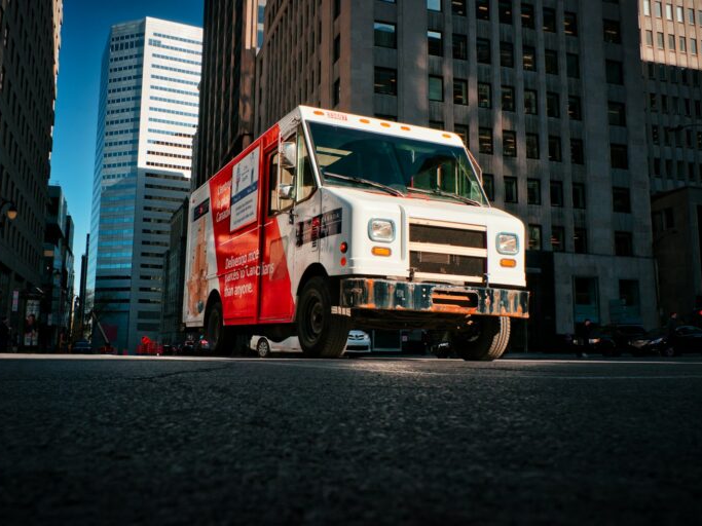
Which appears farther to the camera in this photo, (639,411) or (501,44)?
(501,44)

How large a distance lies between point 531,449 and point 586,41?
156ft

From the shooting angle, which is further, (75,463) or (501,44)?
(501,44)

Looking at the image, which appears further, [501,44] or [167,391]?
[501,44]

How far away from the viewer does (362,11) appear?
38.5 m

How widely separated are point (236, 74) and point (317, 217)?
69891 millimetres

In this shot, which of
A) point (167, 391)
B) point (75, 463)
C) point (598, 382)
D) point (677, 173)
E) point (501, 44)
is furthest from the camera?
point (677, 173)

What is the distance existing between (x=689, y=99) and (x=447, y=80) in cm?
4610

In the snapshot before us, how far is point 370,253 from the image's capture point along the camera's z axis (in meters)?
8.47

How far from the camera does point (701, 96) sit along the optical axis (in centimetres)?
7385

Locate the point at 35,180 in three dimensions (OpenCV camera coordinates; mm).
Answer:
(-28081, -7365, 57625)

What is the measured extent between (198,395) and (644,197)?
45.4 meters

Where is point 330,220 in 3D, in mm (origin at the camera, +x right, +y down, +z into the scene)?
(-281, -583, 8874)

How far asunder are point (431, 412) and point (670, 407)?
1032 mm

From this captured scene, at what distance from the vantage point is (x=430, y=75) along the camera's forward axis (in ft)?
132

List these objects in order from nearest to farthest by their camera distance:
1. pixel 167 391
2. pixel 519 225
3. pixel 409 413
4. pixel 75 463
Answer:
pixel 75 463 < pixel 409 413 < pixel 167 391 < pixel 519 225

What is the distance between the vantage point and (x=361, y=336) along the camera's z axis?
22596 mm

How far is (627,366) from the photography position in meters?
7.60

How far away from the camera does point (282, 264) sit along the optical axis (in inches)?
403

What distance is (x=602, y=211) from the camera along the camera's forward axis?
42.1 meters

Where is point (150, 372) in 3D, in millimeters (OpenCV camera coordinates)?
(-1480, 808, 4785)

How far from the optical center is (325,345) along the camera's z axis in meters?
8.97

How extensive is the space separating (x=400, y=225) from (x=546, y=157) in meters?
35.7
